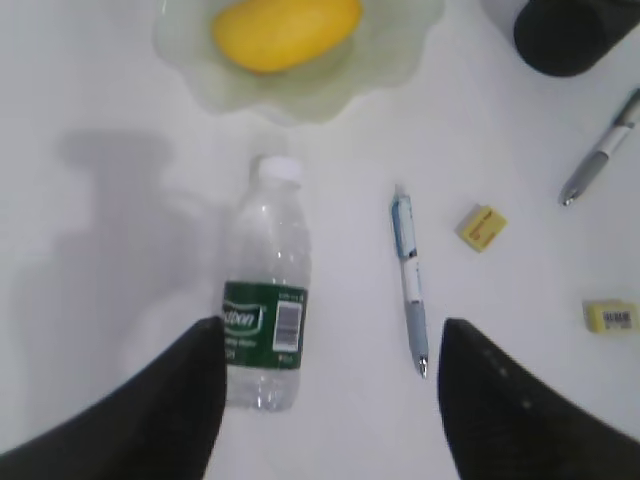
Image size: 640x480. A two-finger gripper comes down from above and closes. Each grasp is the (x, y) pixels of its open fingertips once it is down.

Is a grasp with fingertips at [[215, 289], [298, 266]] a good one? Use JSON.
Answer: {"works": true}

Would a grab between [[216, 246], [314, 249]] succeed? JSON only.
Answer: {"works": true}

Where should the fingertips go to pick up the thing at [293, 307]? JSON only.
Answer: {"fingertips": [[217, 263], [301, 263]]}

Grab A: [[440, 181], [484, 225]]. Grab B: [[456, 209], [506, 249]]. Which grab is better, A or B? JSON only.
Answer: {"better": "B", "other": "finger_hits_object"}

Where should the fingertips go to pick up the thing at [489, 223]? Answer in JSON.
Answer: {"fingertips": [[459, 211], [502, 249]]}

